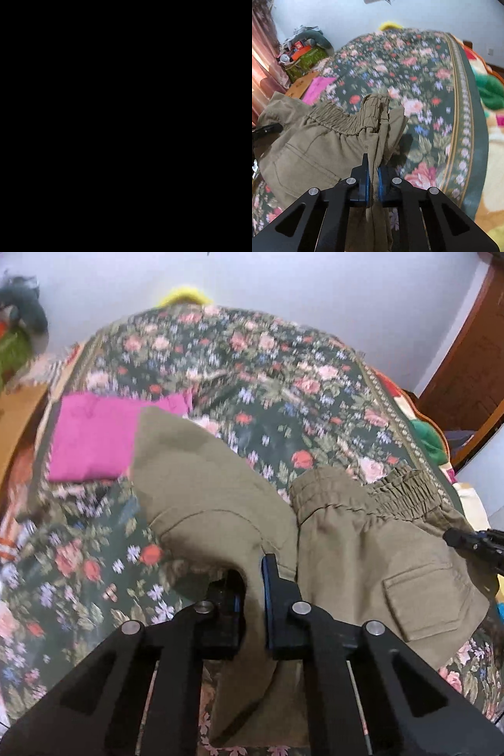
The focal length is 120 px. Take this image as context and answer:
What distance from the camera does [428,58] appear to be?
0.342m

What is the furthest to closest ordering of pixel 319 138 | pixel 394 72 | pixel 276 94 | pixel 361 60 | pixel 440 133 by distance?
pixel 361 60 > pixel 394 72 > pixel 276 94 > pixel 440 133 > pixel 319 138

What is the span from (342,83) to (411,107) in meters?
0.212

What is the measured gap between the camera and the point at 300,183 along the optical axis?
0.109 m

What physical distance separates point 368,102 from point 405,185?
0.379ft

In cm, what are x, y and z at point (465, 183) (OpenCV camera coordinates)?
(11.5, 7.3, 11.1)

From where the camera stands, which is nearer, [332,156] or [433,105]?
[332,156]

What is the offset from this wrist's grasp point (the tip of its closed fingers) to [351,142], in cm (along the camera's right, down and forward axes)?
(-2.6, -1.9, 1.6)

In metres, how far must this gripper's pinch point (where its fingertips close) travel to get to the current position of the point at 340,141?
0.051

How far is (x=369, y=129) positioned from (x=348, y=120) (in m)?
0.061

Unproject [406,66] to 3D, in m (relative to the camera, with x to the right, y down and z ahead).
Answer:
(0.102, -0.207, 0.373)

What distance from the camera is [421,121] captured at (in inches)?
8.58

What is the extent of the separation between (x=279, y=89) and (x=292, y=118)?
1.705 metres

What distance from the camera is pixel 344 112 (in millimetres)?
198

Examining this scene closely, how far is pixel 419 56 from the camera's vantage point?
374 millimetres

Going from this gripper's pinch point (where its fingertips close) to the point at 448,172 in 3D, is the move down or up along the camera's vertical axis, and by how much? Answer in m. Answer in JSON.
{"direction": "down", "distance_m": 0.023}

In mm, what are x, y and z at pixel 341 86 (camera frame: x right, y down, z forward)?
(-105, -114, 322)

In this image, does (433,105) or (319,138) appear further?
(433,105)

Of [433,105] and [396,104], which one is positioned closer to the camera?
[433,105]

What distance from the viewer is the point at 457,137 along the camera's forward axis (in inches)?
6.16

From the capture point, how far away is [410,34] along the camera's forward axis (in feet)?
1.395

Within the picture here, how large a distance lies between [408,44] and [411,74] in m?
0.240

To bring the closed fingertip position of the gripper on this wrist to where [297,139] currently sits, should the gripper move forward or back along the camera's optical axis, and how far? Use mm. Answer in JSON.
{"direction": "forward", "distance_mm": 24}

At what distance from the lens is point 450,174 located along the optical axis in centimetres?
13.1

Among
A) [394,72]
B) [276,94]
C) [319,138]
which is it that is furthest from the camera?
[394,72]

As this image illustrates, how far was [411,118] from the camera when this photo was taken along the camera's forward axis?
23.2cm

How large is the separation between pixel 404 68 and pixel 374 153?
13.84 inches
